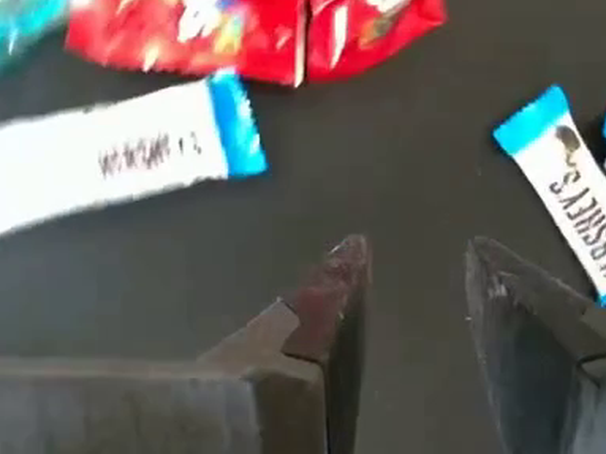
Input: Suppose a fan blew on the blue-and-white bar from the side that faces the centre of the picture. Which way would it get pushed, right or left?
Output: left
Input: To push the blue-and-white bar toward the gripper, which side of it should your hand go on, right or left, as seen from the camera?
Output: left
